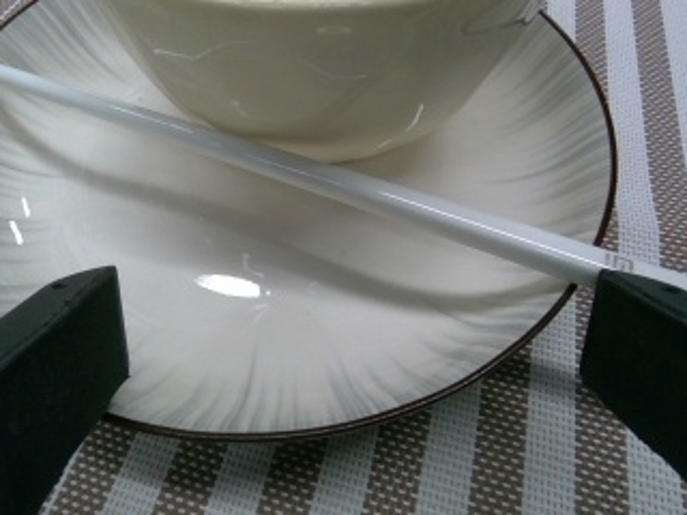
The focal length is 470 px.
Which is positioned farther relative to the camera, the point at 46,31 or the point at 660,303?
the point at 46,31

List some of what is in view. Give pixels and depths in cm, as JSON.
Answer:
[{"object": "chopstick", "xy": [286, 170], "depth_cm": 11.6}, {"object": "bowl", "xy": [305, 65], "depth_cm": 8.6}, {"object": "plate", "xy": [241, 322], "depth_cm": 11.7}]

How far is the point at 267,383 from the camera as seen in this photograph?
104 millimetres

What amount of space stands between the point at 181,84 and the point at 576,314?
4.58 inches

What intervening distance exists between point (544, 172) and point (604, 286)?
57 millimetres

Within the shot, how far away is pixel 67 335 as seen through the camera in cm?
6.6

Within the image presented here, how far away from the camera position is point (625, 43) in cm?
19.2

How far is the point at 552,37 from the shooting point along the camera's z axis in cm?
14.2

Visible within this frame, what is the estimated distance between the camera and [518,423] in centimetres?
11.5

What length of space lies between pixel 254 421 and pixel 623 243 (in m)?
0.119

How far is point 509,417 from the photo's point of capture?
0.381 ft

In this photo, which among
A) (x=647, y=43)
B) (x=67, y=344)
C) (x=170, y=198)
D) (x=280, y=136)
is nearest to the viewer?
(x=67, y=344)

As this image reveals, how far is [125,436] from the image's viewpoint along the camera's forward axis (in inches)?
4.32

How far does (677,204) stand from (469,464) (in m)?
0.106

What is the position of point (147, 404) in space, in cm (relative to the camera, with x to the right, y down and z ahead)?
(-3.4, 2.6, 7.9)

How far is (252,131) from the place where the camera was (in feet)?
0.362

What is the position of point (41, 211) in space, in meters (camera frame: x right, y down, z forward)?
(-0.087, -0.013, 0.128)

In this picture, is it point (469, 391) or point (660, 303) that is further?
point (469, 391)
